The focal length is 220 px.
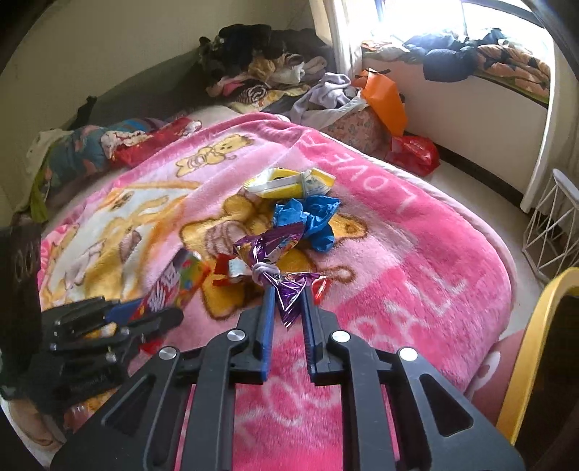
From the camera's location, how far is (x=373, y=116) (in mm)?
1157

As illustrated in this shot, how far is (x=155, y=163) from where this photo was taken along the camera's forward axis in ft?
1.959

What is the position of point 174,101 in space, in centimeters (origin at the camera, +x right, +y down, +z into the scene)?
(-102.3, -122.8, 152.4)

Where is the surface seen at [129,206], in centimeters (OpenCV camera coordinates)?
(-37.5, -7.3, 41.9)

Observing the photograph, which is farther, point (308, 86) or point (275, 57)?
point (308, 86)

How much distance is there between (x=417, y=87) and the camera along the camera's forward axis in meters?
1.025

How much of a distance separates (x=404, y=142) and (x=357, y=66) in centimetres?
78.0

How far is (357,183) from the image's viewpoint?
0.287m

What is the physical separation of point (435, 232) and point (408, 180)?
0.112 m

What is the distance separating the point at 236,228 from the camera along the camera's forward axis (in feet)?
0.883

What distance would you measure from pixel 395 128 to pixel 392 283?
1.397 meters

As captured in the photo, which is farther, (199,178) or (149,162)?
(149,162)

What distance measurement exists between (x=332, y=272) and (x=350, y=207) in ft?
0.343

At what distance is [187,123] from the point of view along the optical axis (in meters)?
0.909

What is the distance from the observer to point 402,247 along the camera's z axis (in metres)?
0.211

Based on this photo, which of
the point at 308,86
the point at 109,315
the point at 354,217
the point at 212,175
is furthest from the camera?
the point at 308,86

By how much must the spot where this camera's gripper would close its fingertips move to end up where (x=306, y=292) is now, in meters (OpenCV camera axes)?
(0.008, -0.008, -0.017)

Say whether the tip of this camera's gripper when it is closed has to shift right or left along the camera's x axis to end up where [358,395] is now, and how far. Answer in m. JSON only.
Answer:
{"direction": "right", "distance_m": 0.018}

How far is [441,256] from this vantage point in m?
0.187

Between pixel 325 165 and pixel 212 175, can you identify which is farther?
pixel 212 175

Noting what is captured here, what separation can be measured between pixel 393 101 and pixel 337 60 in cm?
62.0

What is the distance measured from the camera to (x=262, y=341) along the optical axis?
74mm

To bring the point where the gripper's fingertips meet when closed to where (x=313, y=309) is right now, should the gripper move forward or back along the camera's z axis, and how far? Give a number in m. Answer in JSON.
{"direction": "back", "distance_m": 0.031}

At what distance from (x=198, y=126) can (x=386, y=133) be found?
1161mm

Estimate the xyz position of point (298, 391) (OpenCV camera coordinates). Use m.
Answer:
(0.007, 0.112, 0.134)

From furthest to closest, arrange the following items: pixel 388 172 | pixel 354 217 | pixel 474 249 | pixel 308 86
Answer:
1. pixel 308 86
2. pixel 388 172
3. pixel 354 217
4. pixel 474 249

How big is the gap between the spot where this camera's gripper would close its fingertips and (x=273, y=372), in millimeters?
69
